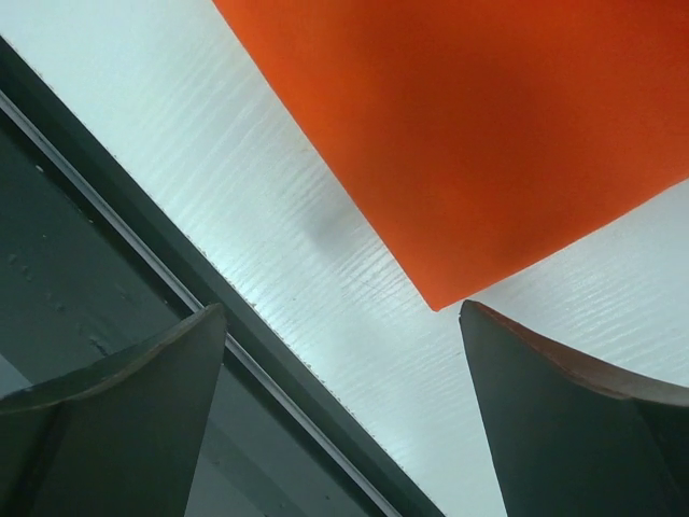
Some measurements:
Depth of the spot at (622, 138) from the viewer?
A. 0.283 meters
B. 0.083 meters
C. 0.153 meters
C.
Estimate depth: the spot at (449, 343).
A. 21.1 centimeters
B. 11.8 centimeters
A.
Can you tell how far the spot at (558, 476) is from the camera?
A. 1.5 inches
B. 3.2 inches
B.
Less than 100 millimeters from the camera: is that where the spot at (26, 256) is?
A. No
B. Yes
A.
